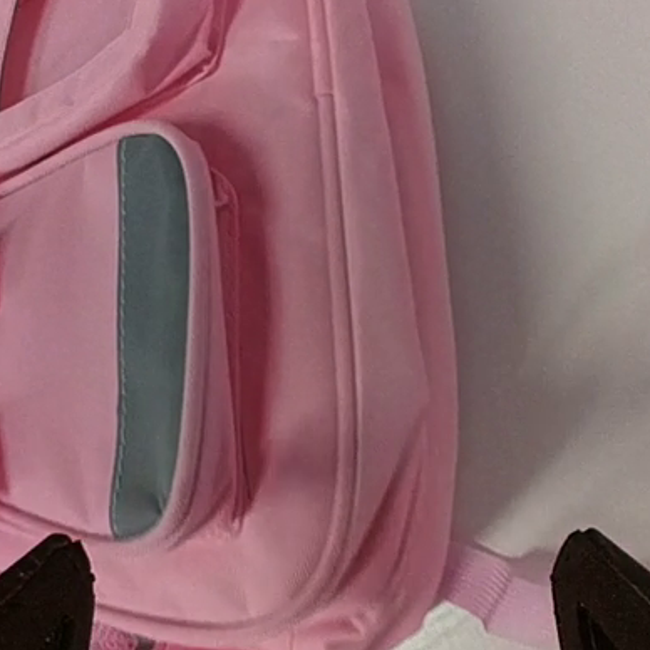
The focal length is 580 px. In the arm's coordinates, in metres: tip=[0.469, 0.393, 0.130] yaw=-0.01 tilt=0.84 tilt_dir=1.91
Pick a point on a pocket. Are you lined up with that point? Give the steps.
Pocket: pixel (99, 428)
Spot straight below the gripper: (402, 534)
Error right in the picture ≈ -0.067 m
Error up in the picture ≈ 0.025 m
Picture right, in the arm's axes = (cos(yaw), sin(yaw)) = (cos(-0.01), sin(-0.01)) = (1.000, -0.010)
Picture up, in the arm's axes = (-sin(yaw), cos(yaw)) = (0.010, 1.000)
Move = error right · picture right + error up · picture up = -0.067 · (1.000, -0.010) + 0.025 · (0.010, 1.000) = (-0.067, 0.026) m
Goal = tip + move = (0.469, 0.393) + (-0.067, 0.026) = (0.402, 0.419) m
Length of the move = √((-0.067)² + 0.026²) = 0.072 m
Lined up (within 0.02 m)? 0.072 ≥ 0.02, so no
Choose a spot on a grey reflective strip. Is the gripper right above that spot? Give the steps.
Grey reflective strip: pixel (156, 226)
Spot straight below the gripper: (402, 534)
Error right in the picture ≈ -0.048 m
Error up in the picture ≈ 0.074 m
Picture right, in the arm's axes = (cos(yaw), sin(yaw)) = (cos(-0.01), sin(-0.01)) = (1.000, -0.010)
Picture up, in the arm's axes = (-sin(yaw), cos(yaw)) = (0.010, 1.000)
Move = error right · picture right + error up · picture up = -0.048 · (1.000, -0.010) + 0.074 · (0.010, 1.000) = (-0.047, 0.074) m
Goal = tip + move = (0.469, 0.393) + (-0.047, 0.074) = (0.422, 0.467) m
Length of the move = √((-0.047)² + 0.074²) = 0.088 m
Lined up (within 0.02 m)? 0.088 ≥ 0.02, so no
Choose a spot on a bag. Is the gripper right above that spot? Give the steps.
Bag: pixel (141, 278)
Spot straight below the gripper: (402, 534)
Error right in the picture ≈ -0.053 m
Error up in the picture ≈ 0.061 m
Picture right, in the arm's axes = (cos(yaw), sin(yaw)) = (cos(-0.01), sin(-0.01)) = (1.000, -0.010)
Picture up, in the arm's axes = (-sin(yaw), cos(yaw)) = (0.010, 1.000)
Move = error right · picture right + error up · picture up = -0.053 · (1.000, -0.010) + 0.061 · (0.010, 1.000) = (-0.052, 0.062) m
Goal = tip + move = (0.469, 0.393) + (-0.052, 0.062) = (0.417, 0.455) m
Length of the move = √((-0.052)² + 0.062²) = 0.081 m
Lined up (within 0.02 m)? 0.081 ≥ 0.02, so no
